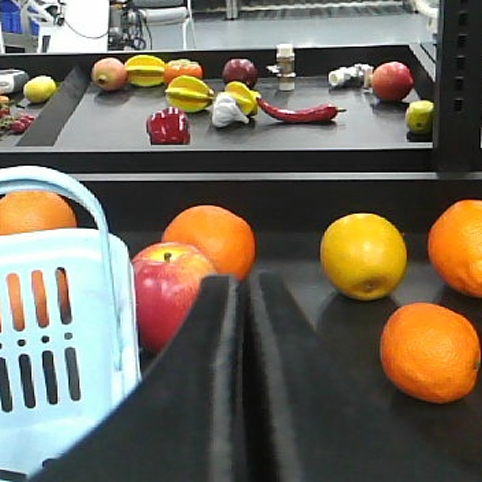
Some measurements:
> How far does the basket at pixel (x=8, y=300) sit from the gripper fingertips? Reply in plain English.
Straight-line range from the fingertips to the basket at pixel (x=8, y=300): 404 millimetres.
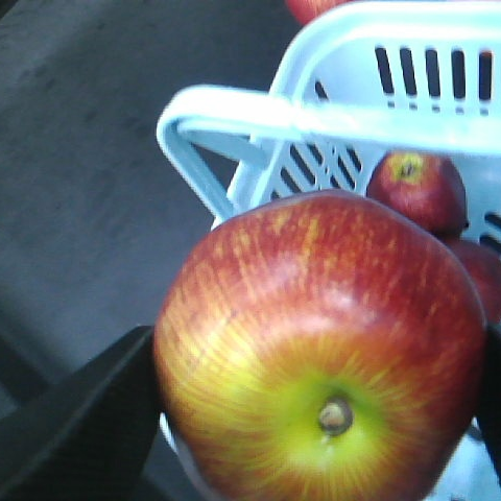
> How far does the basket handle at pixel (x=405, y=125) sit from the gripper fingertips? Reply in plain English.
Straight-line range from the fingertips to the basket handle at pixel (x=405, y=125): 89 millimetres.
